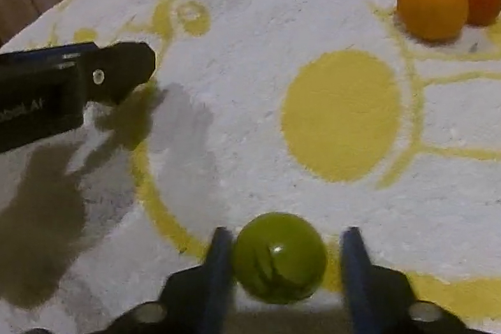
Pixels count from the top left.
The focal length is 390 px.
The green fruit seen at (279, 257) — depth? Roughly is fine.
approximately 0.11 meters

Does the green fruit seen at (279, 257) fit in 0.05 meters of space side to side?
yep

